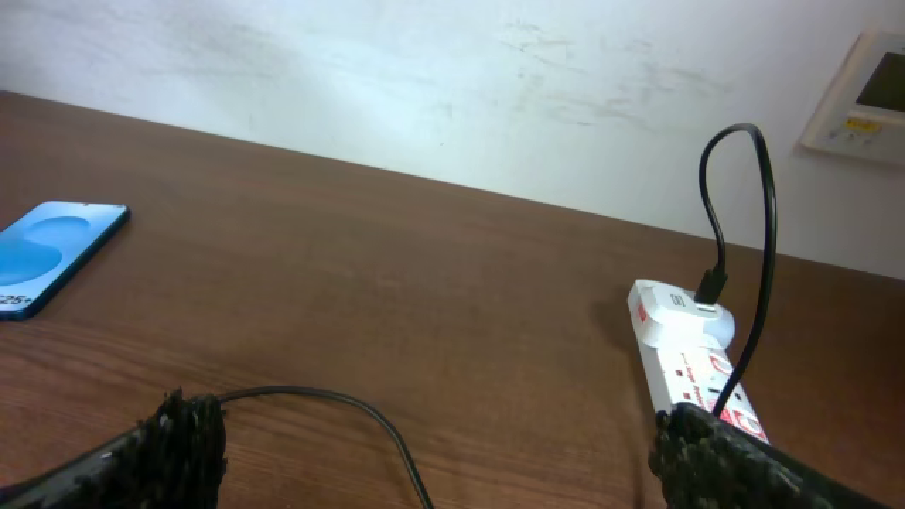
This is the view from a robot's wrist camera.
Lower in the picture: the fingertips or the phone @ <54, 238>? The fingertips.
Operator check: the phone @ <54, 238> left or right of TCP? Left.
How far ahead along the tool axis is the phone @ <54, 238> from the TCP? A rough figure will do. Approx. 28cm.
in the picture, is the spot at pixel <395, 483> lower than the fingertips Yes.
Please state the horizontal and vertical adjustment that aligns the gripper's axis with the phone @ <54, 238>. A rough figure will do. 33cm to the left, 8cm down.
